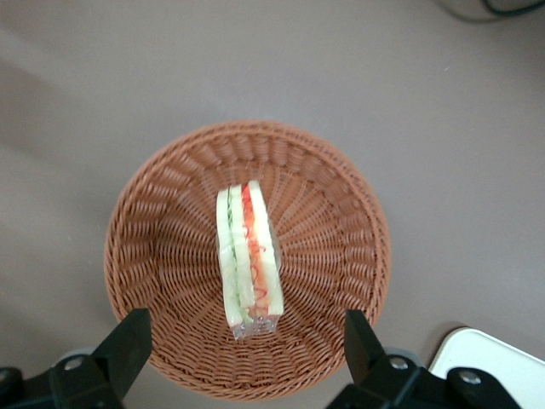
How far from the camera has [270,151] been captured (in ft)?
1.171

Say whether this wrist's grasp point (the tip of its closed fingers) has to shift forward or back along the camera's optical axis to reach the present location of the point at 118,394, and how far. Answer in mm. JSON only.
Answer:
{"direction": "back", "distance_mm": 46}

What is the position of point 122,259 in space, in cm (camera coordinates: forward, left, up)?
(33.8, 15.7, -5.2)

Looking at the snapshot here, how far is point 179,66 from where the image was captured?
0.374 m

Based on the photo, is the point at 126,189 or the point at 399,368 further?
the point at 126,189

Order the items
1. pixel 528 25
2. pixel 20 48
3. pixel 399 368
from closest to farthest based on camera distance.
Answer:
pixel 399 368, pixel 20 48, pixel 528 25

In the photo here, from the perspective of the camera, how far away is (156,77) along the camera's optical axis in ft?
1.225

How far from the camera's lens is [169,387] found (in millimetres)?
398

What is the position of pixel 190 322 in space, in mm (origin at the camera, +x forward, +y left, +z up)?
(383, 98, -132)

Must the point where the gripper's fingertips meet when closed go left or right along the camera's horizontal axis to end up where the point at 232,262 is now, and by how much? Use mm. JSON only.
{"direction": "left", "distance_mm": 26}

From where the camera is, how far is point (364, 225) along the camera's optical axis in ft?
1.155

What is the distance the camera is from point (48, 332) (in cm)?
38.5

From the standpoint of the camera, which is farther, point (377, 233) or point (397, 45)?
point (397, 45)

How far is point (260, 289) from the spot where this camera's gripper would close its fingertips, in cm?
11.3

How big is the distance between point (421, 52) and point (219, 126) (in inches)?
10.20

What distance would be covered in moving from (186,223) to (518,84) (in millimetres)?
430

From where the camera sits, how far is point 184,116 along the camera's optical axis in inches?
14.88

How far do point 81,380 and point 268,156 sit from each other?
0.293 metres

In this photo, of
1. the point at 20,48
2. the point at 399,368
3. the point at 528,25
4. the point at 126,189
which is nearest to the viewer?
the point at 399,368

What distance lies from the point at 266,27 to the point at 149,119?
0.171 metres

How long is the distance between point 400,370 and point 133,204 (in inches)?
11.79

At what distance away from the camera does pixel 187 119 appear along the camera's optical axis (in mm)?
379

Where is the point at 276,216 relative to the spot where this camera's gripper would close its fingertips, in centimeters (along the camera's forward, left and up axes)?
(20.8, -1.4, 4.4)

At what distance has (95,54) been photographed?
36.8 centimetres

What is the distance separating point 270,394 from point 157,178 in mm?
256

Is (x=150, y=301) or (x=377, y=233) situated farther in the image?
(x=150, y=301)

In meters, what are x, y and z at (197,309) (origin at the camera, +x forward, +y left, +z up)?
(0.381, 0.090, -0.116)
